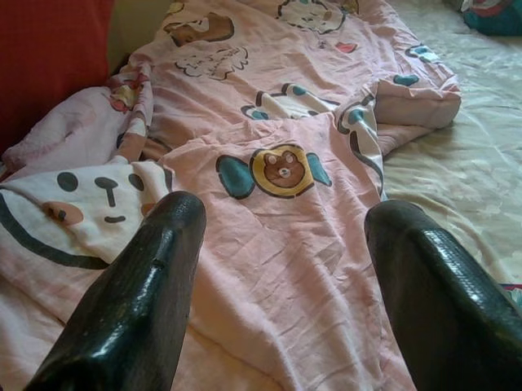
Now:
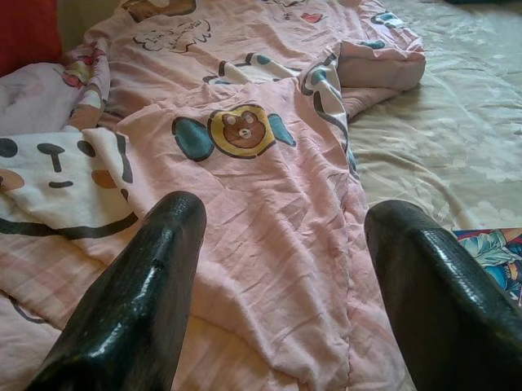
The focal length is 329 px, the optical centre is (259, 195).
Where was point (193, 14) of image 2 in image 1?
[231, 40]
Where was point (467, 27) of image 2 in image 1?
[502, 61]
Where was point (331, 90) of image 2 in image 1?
[368, 131]
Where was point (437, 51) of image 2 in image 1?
[471, 87]
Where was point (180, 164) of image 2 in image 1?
[223, 202]
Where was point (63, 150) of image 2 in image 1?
[116, 184]
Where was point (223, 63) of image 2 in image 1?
[261, 93]
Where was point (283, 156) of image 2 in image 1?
[320, 198]
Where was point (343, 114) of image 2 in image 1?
[379, 156]
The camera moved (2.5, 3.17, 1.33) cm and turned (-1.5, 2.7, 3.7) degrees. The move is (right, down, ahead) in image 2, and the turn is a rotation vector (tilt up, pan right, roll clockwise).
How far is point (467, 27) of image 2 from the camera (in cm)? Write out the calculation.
In image 1: (502, 61)
Lens distortion: too large to triangulate
Depth by eye: about 84.3 cm
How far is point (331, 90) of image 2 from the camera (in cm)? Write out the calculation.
In image 1: (368, 131)
Lens distortion: small
Without the rotation = (368, 131) rotated by (1.5, -2.7, -3.7) degrees = (347, 117)
Disparity in y = 117 - 90 = 27 px
Pixels from centre = 117 - 195 = -78 px
Depth = (focal length * move down - pixels from centre * move ahead) / disparity = (329 * 3.17 - (-78) * 1.33) / 27 = (1042.93 - (-103.74)) / 27 = 1146.67 / 27 = 42.5 cm
